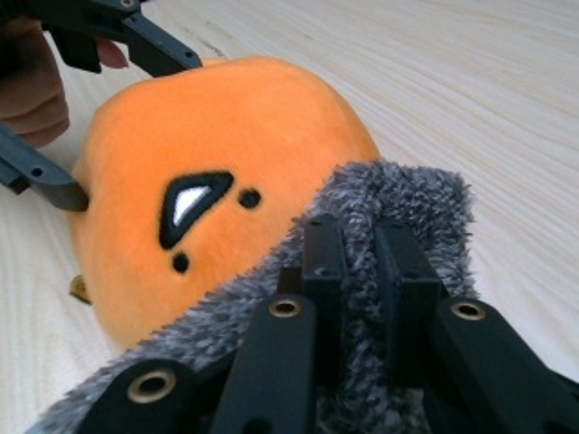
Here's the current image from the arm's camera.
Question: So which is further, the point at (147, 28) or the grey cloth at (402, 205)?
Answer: the point at (147, 28)

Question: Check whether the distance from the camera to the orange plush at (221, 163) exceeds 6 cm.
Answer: yes

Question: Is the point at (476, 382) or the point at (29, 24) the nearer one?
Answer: the point at (476, 382)

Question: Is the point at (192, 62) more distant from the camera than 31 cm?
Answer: no

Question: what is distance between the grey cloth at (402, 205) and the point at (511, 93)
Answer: 24.6 cm

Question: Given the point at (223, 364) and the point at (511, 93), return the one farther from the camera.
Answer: the point at (511, 93)

